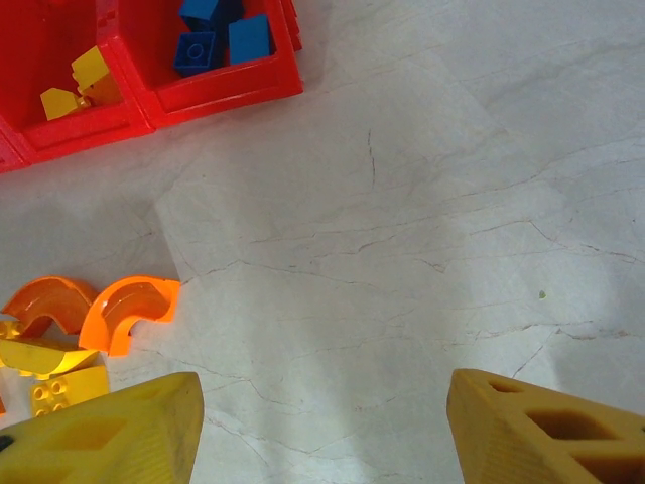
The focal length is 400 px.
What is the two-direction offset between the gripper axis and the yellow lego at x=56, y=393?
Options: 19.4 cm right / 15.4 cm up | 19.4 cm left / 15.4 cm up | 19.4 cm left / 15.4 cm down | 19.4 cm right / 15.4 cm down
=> 19.4 cm left / 15.4 cm down
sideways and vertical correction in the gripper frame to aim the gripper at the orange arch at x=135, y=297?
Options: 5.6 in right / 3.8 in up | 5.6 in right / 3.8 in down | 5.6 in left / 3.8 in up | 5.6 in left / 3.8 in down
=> 5.6 in left / 3.8 in down
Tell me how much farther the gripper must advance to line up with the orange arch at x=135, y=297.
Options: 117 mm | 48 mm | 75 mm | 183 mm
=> 183 mm
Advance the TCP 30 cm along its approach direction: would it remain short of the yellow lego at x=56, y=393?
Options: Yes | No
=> No
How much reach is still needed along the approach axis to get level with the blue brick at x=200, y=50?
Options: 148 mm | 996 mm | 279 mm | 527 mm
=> 279 mm
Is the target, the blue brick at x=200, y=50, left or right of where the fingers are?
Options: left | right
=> left
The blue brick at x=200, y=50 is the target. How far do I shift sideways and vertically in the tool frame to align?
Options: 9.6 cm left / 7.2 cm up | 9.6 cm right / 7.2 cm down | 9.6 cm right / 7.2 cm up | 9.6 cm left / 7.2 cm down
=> 9.6 cm left / 7.2 cm up
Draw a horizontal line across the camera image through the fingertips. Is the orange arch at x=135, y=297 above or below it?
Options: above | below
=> above
